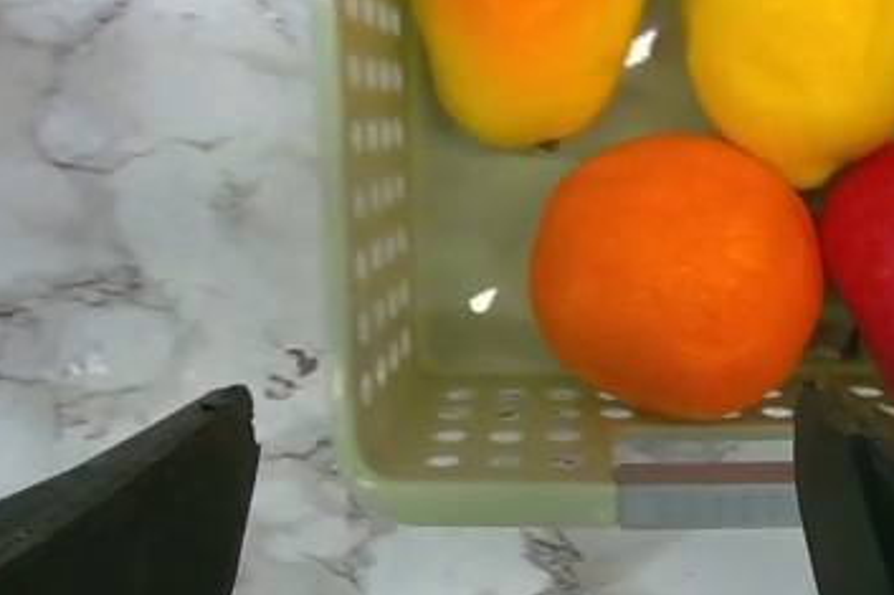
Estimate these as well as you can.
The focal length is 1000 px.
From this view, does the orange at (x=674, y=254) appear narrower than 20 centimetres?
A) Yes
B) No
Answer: A)
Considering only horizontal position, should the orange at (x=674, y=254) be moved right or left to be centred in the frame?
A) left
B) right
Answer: A)
